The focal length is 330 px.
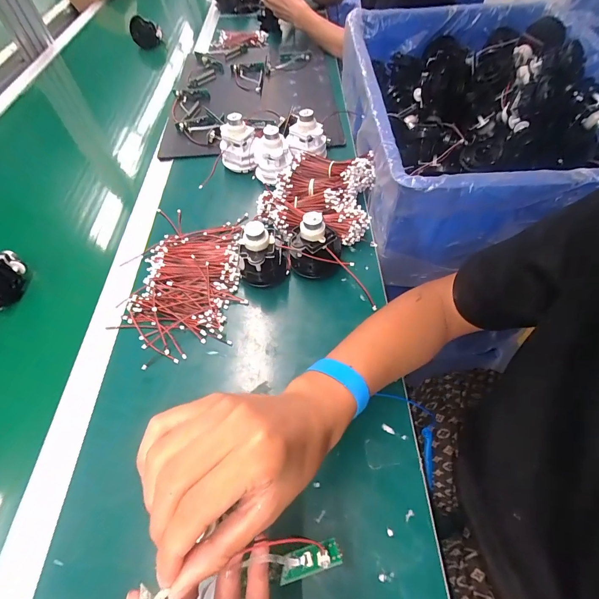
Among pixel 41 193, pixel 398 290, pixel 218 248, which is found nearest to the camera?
pixel 218 248

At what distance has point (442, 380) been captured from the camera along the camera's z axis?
0.557 m

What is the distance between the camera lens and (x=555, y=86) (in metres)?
0.511

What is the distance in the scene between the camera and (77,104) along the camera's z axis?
1152 millimetres

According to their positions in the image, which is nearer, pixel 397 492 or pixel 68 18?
pixel 397 492

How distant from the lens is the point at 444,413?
499mm

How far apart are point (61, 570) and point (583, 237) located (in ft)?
1.638

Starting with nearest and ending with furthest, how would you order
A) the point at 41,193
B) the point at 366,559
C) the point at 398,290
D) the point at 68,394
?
the point at 366,559 → the point at 68,394 → the point at 398,290 → the point at 41,193

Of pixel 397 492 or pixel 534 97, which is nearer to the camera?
pixel 397 492

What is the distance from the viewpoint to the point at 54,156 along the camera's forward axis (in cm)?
129.7

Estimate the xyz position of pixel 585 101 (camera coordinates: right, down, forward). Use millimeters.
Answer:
(441, -306, 512)

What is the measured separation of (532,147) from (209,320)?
54.7 cm

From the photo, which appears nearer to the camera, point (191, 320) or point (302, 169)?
point (191, 320)

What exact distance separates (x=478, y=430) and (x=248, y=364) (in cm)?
29.2

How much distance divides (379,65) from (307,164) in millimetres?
348

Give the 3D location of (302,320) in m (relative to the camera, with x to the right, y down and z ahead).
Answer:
(0.004, 0.027, 0.425)

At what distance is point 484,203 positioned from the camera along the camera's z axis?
38.9 centimetres

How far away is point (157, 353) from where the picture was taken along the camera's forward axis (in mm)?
400

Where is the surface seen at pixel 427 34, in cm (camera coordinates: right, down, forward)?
(26.2, -54.3, 68.0)

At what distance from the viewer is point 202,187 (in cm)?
53.9

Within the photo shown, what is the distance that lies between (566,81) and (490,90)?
0.365 feet

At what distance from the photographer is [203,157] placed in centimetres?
62.5
